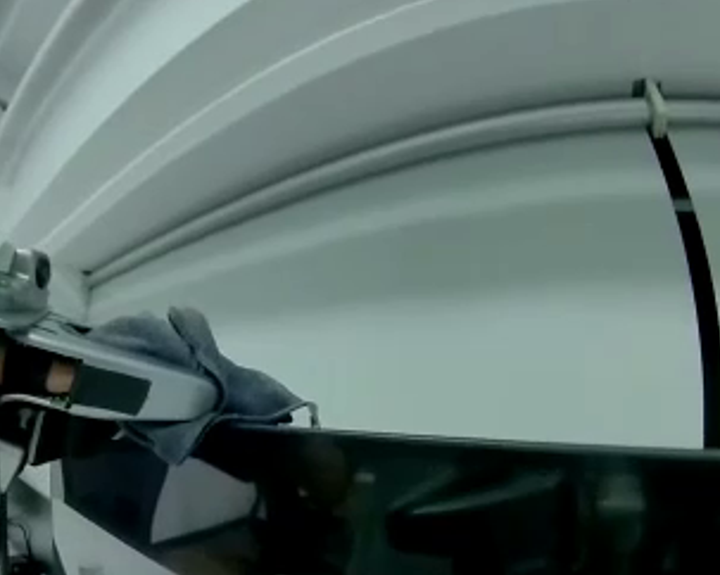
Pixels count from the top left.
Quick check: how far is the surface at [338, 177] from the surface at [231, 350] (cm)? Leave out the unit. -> 43.9
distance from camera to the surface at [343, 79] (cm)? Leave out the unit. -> 62.1
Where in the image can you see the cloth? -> [210, 357]
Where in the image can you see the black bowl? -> No black bowl in this image.
